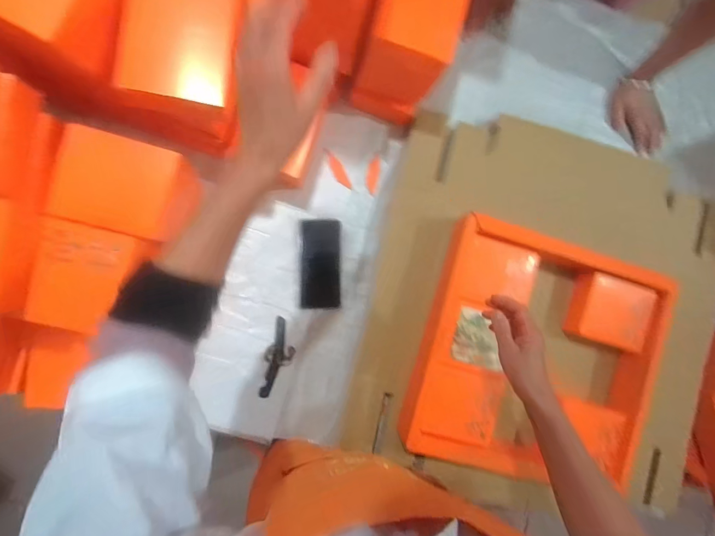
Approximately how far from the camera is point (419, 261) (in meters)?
0.66

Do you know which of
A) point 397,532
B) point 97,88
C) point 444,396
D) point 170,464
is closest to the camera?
point 170,464

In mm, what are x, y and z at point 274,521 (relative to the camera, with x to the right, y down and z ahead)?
(-59, 180, 261)

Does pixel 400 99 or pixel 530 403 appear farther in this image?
pixel 400 99

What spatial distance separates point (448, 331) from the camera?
61.5cm

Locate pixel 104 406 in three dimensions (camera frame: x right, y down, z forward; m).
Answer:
(-0.153, 0.084, 0.223)

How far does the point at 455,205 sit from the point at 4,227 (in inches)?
24.81

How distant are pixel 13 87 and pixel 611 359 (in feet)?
3.19

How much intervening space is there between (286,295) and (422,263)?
0.25 meters

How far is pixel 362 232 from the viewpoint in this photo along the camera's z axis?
68.9 cm

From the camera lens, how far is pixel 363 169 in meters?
0.69

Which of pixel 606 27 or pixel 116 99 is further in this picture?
pixel 606 27

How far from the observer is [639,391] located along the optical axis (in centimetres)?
66.6

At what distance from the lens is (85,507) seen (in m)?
0.19

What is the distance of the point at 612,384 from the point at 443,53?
661 millimetres

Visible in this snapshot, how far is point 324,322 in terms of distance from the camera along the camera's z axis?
2.210ft

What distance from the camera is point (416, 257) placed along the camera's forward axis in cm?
66.6

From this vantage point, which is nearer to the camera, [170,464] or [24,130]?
[170,464]

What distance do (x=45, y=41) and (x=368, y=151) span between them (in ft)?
1.52

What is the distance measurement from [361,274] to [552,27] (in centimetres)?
66.3

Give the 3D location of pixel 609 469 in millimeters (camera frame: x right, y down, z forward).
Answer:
(449, 358, 655)

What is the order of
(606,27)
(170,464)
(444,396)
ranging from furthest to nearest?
(606,27) > (444,396) > (170,464)

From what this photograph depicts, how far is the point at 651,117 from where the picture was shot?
75.2 cm
